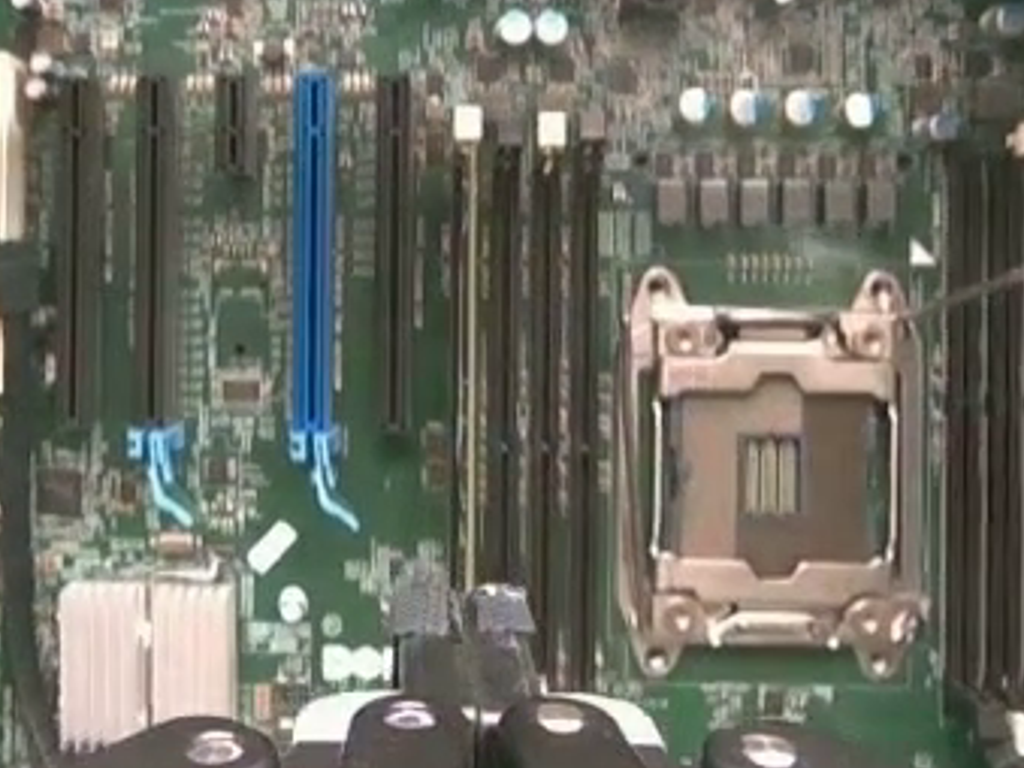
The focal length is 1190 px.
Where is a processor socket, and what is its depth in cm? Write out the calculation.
Location: (771, 452)
Edge pixels: (771, 309), (771, 645)
Apparent size = 645 - 309 = 336 px
Real size ≈ 8.4 cm
Distance from the camera = focal length · real size / apparent size = 1190 · 8.4 / 336 = 29.8 cm
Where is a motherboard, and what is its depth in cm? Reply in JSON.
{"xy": [493, 246], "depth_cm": 30.5}
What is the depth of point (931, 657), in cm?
29.9
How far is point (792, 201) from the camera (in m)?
0.297
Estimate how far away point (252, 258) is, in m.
0.310
